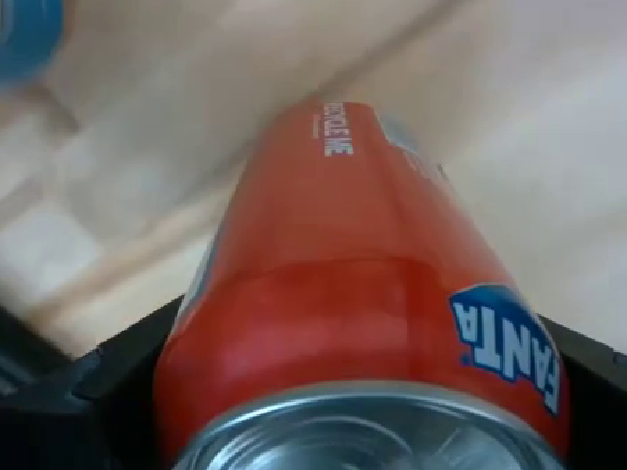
Has pixel (567, 103) got more than 400 millimetres of space between it and the camera? Write 1 for yes and 0 for no.
0

Is the distance from the camera to pixel (339, 339) smaller than the distance from the camera to pixel (344, 170)? Write 1 for yes and 0 for no.
1

does pixel (57, 338) sit further than 400 millimetres away from the lens
Write 1 for yes and 0 for no.
0

